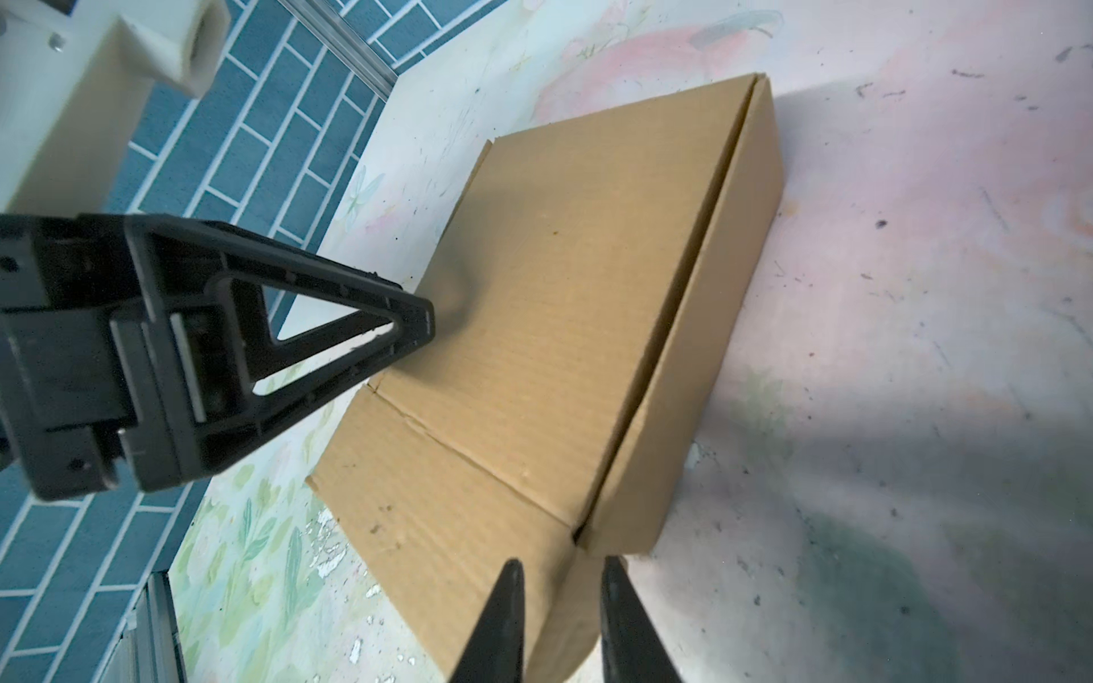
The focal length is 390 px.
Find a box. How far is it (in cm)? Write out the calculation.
Pixel: (510, 447)
Edges: (416, 635), (707, 86)
Size in the image = sqrt((707 - 416)^2 + (635 - 86)^2) = 621 px
Real size: about 19.7 cm
Distance from the camera = focal length * real size / size in the image = 390 * 19.7 / 621 = 12.4 cm
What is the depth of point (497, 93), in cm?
37.1
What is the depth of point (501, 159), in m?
0.201
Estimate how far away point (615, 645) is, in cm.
6.9
